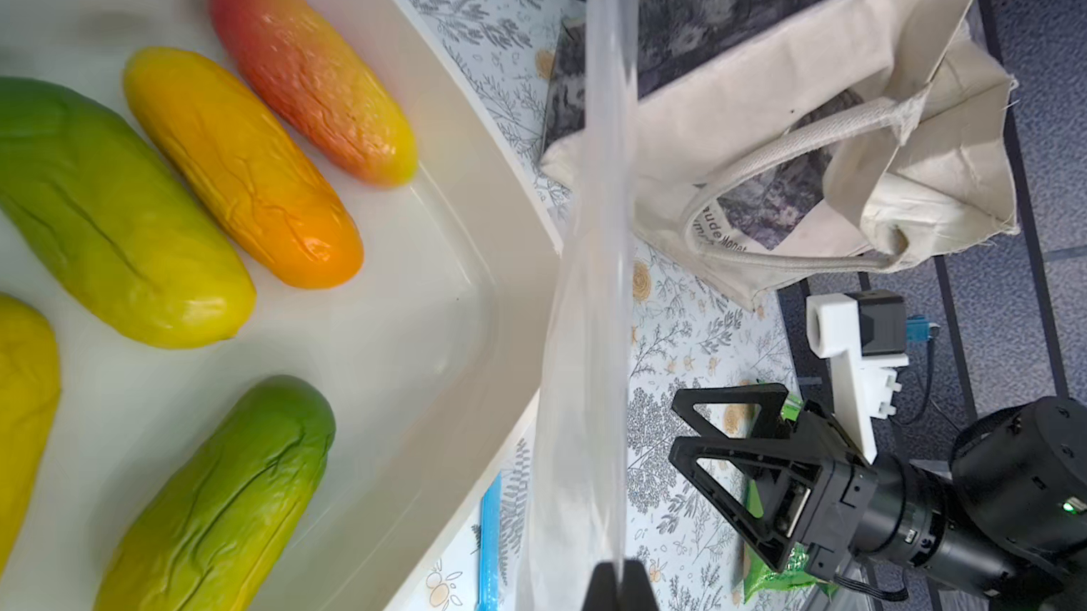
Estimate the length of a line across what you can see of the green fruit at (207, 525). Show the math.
True size ≈ 5.6 cm
Endpoints: (158, 494), (271, 567)
Size in the image = √((271 − 158)² + (567 − 494)²) = 135 px
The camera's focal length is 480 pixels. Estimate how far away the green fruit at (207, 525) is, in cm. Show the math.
Distance from the camera = focal length × true size ÷ size in the image = 480 × 5.6 ÷ 135 = 19.9 cm
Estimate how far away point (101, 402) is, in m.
0.21
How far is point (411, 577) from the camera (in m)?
0.22
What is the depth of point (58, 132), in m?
0.18
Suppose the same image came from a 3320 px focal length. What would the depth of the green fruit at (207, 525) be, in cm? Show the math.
Distance from the camera = focal length × true size ÷ size in the image = 3320 × 5.6 ÷ 135 = 137.7 cm
